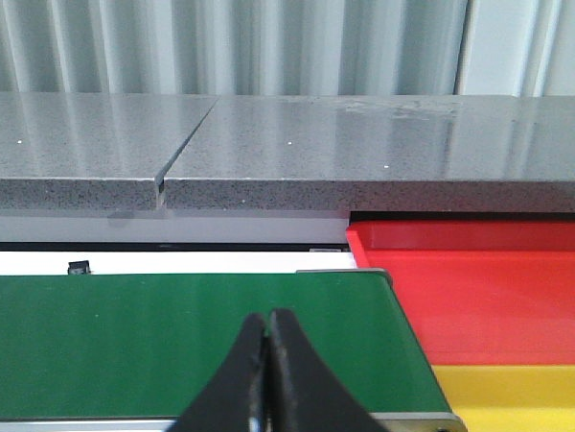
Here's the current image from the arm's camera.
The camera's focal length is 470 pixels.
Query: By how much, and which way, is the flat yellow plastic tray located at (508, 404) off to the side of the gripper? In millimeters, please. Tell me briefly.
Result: Close to 169 millimeters to the right.
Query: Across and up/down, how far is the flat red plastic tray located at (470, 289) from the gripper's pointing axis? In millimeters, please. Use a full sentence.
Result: The gripper should go 205 millimeters to the right and 168 millimeters down.
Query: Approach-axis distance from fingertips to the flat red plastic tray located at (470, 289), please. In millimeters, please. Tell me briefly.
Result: 336 millimeters or so.
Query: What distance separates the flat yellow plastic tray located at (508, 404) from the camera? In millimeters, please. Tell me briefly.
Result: 341 millimeters or so.
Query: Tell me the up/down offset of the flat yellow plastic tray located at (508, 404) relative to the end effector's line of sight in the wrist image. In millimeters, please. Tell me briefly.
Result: Estimate: 173 millimeters down.
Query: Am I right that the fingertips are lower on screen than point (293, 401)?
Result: No.
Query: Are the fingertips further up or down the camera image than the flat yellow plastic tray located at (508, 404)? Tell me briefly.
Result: In the camera image, the fingertips appear further up.
